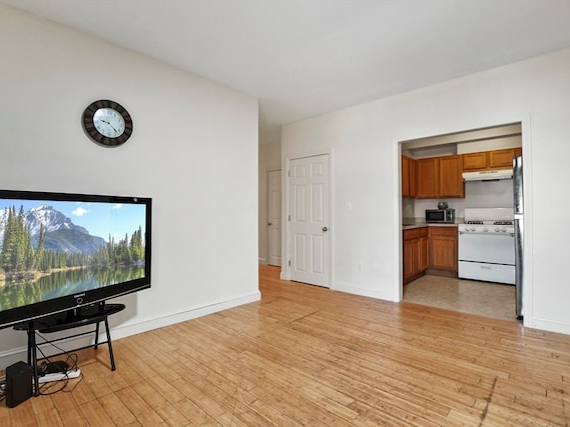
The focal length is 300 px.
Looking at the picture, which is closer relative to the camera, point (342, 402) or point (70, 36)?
point (342, 402)

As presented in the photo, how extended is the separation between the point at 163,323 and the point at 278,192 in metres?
3.98

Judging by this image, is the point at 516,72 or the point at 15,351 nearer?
the point at 15,351

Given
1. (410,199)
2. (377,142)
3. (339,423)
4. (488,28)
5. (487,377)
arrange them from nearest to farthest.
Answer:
(339,423), (487,377), (488,28), (377,142), (410,199)

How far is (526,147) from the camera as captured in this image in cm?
309

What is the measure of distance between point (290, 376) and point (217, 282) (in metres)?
1.68

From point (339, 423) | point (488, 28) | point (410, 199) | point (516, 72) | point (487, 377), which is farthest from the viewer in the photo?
point (410, 199)

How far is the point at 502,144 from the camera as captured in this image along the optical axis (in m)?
5.34

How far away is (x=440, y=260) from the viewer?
5.57 m

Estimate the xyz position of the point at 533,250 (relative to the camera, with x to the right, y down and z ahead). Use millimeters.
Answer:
(2487, 372, 3060)

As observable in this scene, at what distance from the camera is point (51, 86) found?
7.71 feet

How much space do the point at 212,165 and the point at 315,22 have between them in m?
1.82

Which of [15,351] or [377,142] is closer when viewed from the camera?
[15,351]

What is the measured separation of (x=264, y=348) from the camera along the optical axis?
255 cm

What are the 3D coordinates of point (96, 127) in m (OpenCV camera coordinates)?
(-1.66, -0.76, 2.57)

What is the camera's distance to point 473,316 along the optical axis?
3.39 metres

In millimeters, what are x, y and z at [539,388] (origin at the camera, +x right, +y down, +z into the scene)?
(1667, 1151, 2004)

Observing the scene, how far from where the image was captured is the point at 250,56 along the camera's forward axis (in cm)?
294

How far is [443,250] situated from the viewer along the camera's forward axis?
5.55 m

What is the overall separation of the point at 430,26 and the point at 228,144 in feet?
7.68

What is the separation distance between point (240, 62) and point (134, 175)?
157cm

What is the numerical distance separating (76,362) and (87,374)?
0.84 feet

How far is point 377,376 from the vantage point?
2.12 meters
